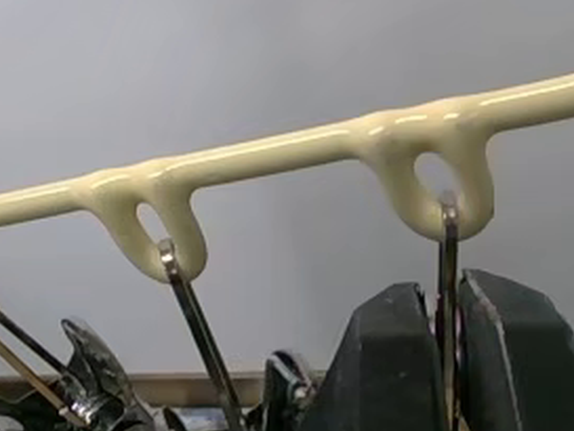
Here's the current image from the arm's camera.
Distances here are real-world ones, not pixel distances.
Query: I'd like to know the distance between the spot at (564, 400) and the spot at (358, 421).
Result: 18 millimeters
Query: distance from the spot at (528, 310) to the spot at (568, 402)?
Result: 15 millimeters
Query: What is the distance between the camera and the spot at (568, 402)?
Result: 69 millimeters
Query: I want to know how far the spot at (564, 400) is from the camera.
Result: 70 millimeters
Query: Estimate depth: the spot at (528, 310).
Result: 83 millimeters
